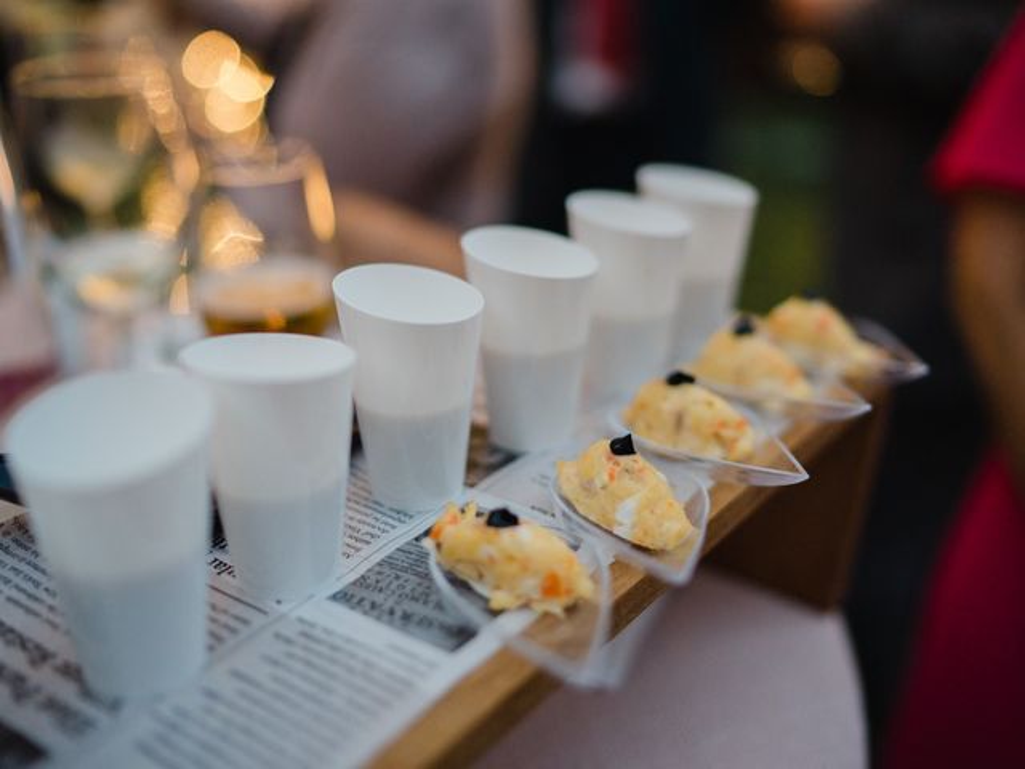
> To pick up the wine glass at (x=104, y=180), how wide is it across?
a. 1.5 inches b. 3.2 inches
b.
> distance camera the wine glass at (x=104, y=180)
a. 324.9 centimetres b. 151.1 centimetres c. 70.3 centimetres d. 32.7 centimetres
c.
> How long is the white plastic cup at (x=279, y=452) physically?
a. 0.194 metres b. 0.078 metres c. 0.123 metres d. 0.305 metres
b.
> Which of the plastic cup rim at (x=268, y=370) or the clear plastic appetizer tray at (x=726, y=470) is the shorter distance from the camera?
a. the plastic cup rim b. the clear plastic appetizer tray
a.
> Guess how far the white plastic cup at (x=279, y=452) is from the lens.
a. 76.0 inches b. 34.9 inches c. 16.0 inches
c.
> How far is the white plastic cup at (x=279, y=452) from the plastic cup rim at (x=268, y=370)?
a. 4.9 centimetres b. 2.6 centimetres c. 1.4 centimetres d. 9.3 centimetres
b.
